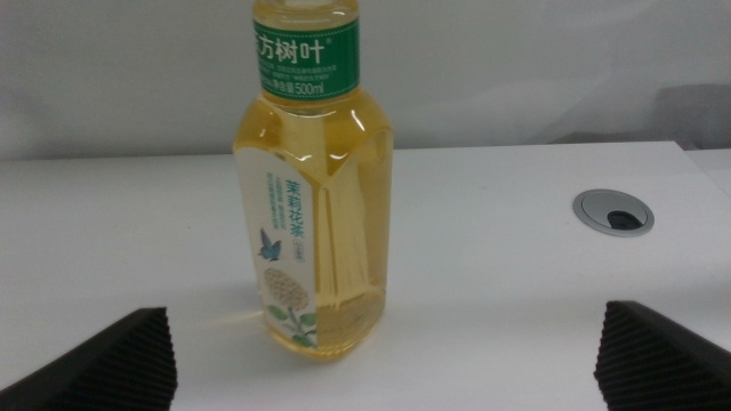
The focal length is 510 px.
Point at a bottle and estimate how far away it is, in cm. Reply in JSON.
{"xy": [314, 206], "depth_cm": 20.7}
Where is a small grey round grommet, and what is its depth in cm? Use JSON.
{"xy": [613, 214], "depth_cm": 37.4}
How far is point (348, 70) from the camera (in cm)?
19.3
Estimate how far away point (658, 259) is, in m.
0.339
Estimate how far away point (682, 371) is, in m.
0.089
